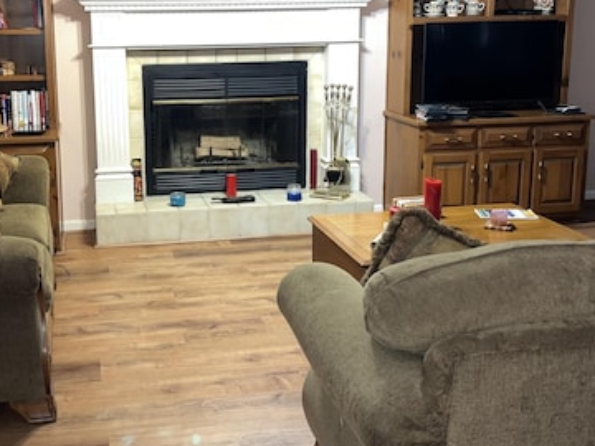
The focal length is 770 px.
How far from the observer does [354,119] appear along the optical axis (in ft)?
17.6

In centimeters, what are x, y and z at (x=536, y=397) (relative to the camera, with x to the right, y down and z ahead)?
(48, 35, 166)

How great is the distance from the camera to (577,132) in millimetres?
5299

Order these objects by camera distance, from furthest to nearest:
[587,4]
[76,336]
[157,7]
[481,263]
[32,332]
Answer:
[587,4] > [157,7] > [76,336] > [32,332] > [481,263]

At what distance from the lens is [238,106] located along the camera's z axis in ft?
17.4

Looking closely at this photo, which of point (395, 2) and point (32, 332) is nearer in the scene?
point (32, 332)

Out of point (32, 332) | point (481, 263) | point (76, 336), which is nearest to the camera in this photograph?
point (481, 263)

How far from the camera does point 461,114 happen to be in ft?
16.5

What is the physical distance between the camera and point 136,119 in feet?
16.6

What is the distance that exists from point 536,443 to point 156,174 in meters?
3.87

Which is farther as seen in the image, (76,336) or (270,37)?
(270,37)

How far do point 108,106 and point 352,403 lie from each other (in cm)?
362

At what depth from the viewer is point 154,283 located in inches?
164

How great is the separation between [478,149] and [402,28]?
37.0 inches

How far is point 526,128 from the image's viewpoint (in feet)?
17.0

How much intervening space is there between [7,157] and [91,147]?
1.34 meters

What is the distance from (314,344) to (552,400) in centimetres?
54

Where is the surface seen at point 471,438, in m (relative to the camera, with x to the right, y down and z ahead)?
(0.35, 0.43, 1.65)

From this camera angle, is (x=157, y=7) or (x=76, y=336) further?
(x=157, y=7)

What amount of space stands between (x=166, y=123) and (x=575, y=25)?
3.02 meters

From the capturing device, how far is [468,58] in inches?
207

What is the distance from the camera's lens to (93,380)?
3078mm

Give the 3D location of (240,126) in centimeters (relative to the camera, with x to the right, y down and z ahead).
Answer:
(-40, -68, 539)
